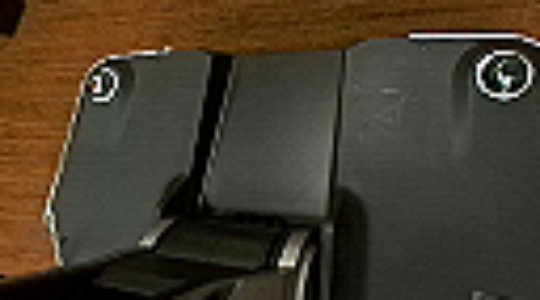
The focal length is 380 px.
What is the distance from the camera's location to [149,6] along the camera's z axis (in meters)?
0.890

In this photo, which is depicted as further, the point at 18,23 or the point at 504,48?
the point at 18,23

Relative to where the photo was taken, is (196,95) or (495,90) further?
(196,95)

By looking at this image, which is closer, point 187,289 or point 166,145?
point 187,289

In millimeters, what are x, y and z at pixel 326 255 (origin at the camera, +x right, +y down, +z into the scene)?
(55, 100, 363)

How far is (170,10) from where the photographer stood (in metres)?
0.869

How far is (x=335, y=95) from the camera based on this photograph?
1.628ft

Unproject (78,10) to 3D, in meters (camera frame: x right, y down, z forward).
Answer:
(-0.469, -0.344, 0.968)

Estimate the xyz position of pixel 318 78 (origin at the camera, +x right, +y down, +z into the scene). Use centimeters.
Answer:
(6.7, -9.9, 51.5)

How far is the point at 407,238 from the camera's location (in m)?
0.385

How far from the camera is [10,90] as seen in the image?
1.084 m

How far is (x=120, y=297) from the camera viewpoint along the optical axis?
0.285 metres

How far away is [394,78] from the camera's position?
432 mm

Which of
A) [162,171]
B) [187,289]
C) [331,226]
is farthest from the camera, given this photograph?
[162,171]

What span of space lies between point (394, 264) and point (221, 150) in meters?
0.268

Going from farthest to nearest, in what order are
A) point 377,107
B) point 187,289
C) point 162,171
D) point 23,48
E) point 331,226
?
1. point 23,48
2. point 162,171
3. point 377,107
4. point 331,226
5. point 187,289

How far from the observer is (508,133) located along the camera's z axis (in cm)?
37.5

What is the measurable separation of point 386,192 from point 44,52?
99.0 centimetres

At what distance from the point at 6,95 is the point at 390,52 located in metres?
1.068

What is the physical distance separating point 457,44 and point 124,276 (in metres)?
0.401

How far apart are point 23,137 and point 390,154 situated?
3.241 ft

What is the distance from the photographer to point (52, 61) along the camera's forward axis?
0.979m
